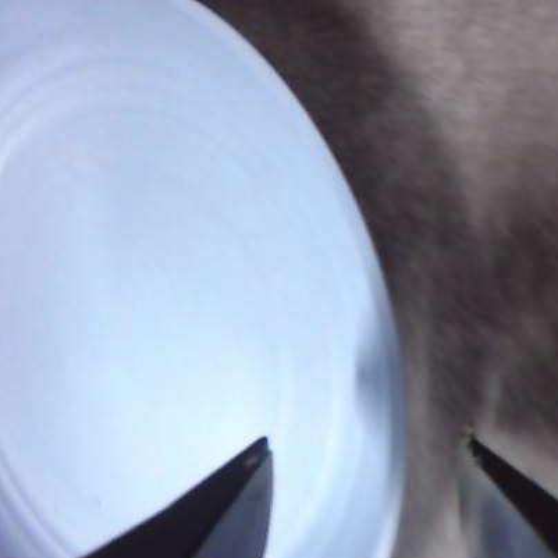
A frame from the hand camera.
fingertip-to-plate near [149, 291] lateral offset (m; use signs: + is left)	0.060
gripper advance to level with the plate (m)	0.061
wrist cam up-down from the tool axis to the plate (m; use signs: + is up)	0.020
